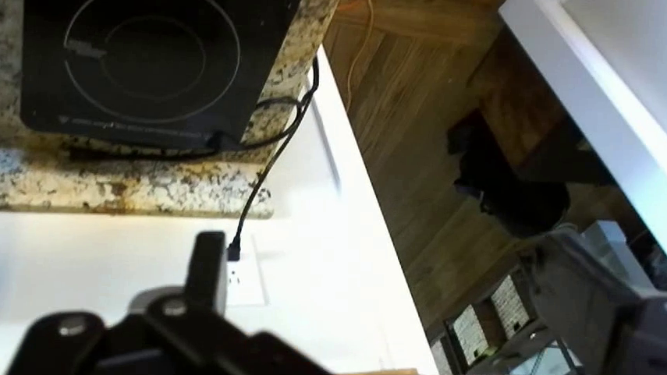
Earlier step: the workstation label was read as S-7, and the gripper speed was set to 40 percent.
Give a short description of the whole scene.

The camera looks at a tilted view of a kitchen area, with a flat black cooktop on a speckled stone counter and a black cord running to an outlet on a white surface. Beyond the white edge is a wooden floor with dark objects on it, and dark gripper parts show at the bottom of the view.

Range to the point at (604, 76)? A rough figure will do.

1791 mm

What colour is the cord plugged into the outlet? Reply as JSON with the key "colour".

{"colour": "black"}

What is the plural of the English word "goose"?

Geese

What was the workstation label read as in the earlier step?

S-7

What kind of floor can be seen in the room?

A brown wooden floor

